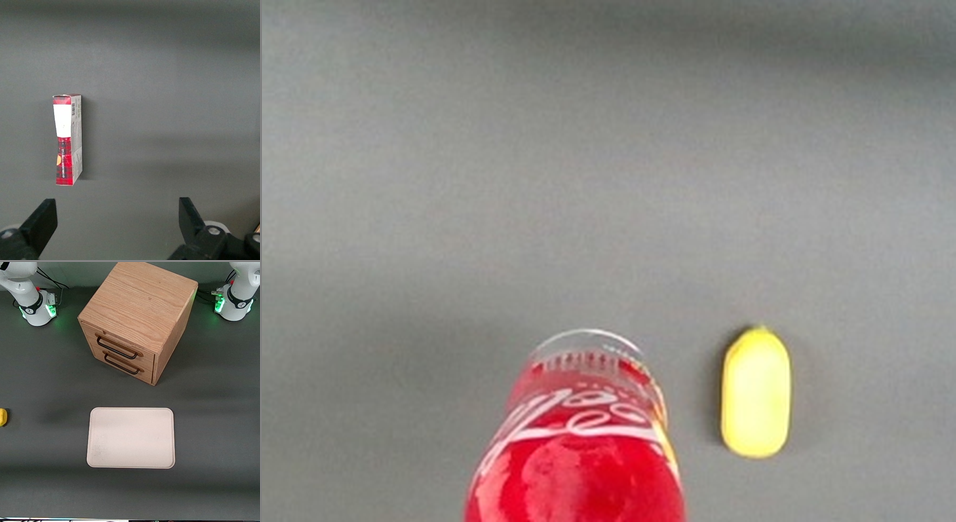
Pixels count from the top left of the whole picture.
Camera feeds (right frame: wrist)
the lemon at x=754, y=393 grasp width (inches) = 1.8
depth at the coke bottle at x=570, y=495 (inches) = 6.0
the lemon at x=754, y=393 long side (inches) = 3.4
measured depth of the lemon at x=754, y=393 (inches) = 20.7
